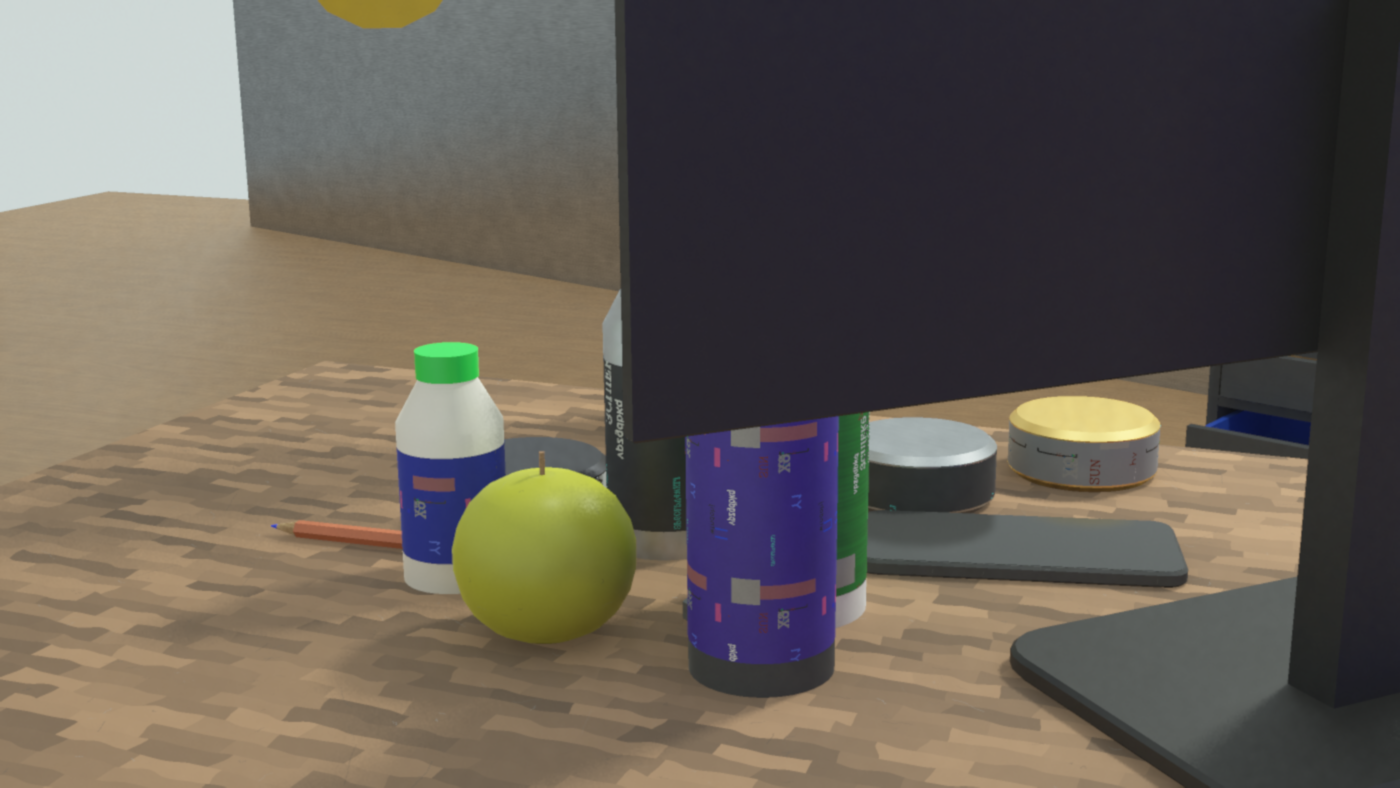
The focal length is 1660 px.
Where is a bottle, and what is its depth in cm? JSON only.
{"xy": [443, 459], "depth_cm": 77.4}
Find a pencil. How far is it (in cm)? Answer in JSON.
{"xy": [343, 533], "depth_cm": 85.7}
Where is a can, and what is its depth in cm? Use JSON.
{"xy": [930, 466], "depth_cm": 87.7}
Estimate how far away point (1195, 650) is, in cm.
69.7
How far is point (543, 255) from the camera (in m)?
4.86
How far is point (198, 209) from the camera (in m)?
6.23
